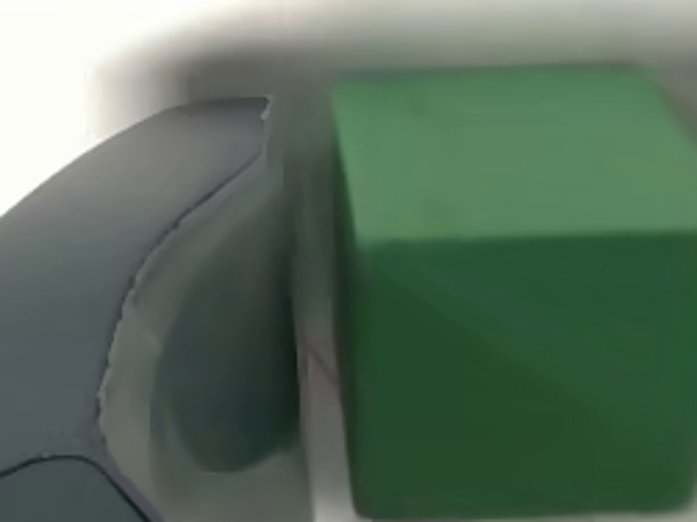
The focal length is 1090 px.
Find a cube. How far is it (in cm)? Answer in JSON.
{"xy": [531, 287], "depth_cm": 11.1}
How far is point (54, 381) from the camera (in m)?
0.081
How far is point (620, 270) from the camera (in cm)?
11.0
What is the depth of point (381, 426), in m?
0.119
